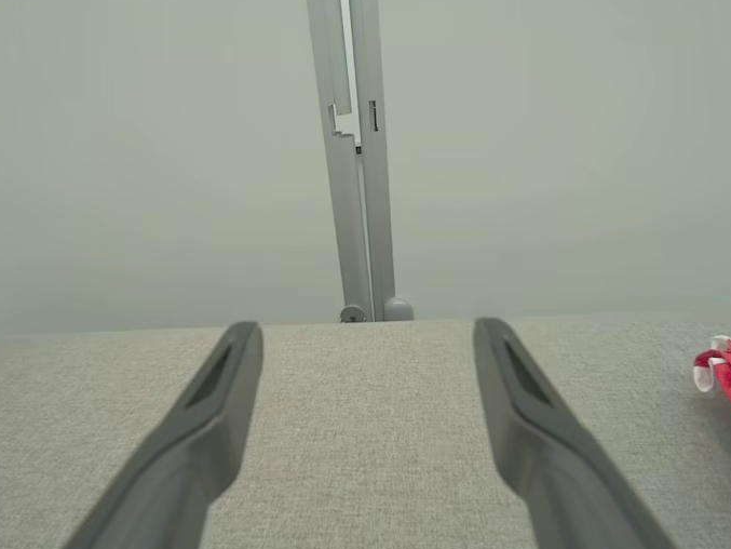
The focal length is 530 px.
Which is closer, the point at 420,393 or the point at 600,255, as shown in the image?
the point at 420,393

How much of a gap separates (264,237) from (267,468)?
16.71 inches

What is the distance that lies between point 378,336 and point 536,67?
0.361 m

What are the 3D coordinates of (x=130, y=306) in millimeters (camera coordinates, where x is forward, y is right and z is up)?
(709, -319, -43)

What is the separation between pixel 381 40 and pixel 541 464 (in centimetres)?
56.4

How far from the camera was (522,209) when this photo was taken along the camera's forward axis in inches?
24.33

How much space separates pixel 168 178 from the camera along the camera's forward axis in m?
0.639

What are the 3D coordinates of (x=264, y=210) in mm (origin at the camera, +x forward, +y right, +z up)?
(642, -123, 78)

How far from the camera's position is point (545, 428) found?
3.21 inches

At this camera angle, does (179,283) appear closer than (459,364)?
No

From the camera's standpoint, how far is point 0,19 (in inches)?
23.12

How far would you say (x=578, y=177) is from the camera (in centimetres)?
60.0

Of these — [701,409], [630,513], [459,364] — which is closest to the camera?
[630,513]

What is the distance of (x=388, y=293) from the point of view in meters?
0.668

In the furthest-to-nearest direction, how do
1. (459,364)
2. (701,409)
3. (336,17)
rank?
1. (336,17)
2. (459,364)
3. (701,409)

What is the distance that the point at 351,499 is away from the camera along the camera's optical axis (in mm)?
241

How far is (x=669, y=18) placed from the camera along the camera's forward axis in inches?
21.12

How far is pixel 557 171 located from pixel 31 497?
0.561 meters

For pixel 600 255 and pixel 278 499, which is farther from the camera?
pixel 600 255

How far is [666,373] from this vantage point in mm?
318

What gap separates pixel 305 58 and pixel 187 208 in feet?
0.743

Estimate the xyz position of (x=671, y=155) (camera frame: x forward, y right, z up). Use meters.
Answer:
(0.582, 0.328, 0.128)

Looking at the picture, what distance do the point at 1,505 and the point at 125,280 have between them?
18.87 inches
